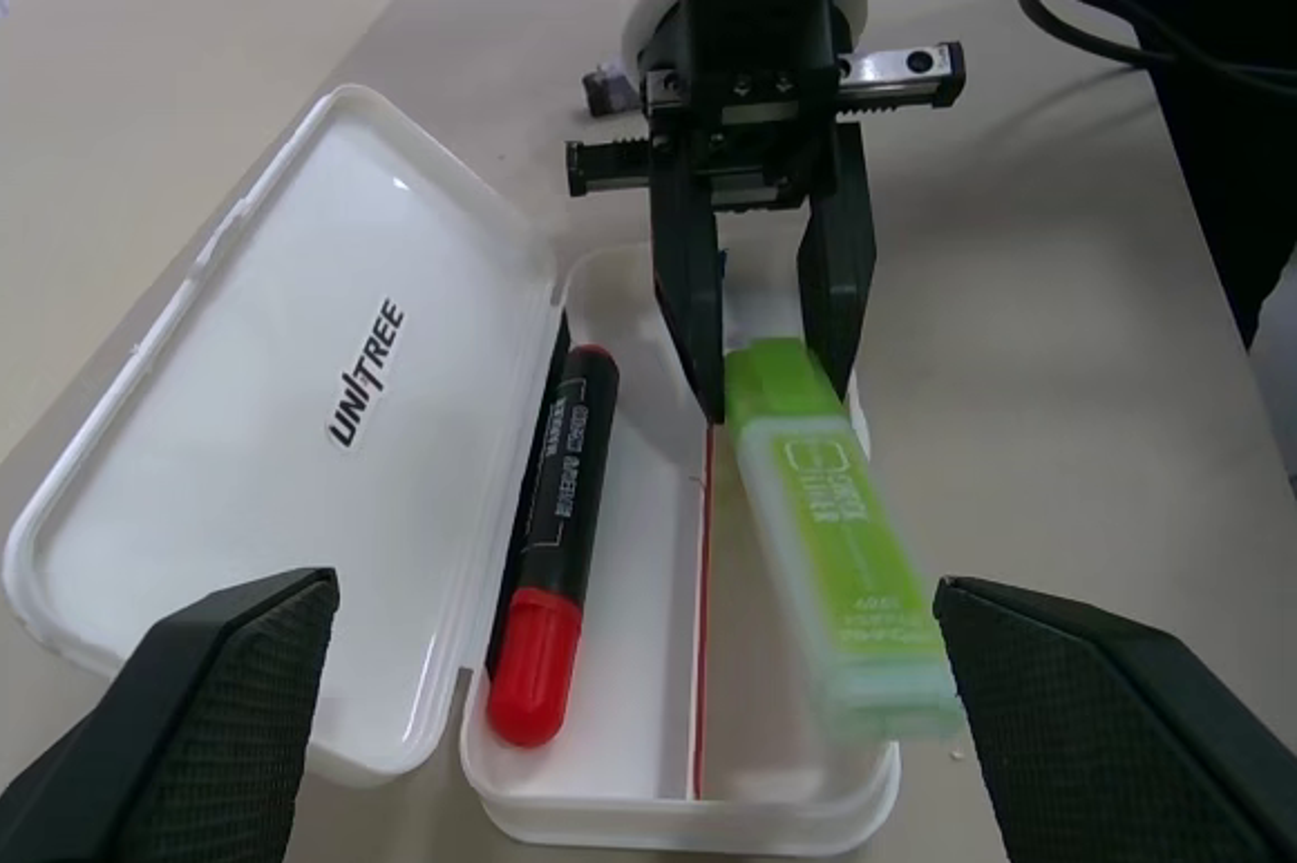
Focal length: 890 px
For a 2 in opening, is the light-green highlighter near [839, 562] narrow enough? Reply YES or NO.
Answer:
YES
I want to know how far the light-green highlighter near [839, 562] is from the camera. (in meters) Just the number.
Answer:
0.165
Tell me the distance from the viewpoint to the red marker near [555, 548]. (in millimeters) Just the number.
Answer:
218
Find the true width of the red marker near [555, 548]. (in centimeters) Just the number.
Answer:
1.6
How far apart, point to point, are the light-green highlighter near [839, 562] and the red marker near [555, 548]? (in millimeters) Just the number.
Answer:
76
